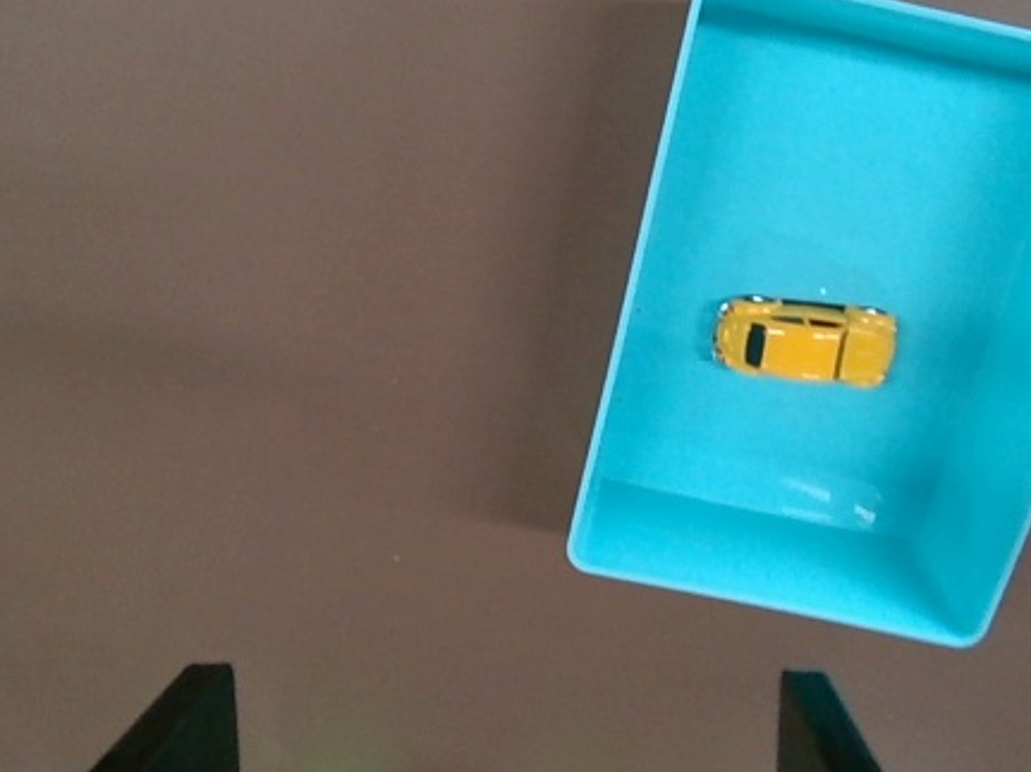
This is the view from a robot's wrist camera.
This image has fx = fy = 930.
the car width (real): 45 millimetres.
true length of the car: 105 millimetres.
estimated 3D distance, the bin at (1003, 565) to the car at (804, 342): 160 millimetres.
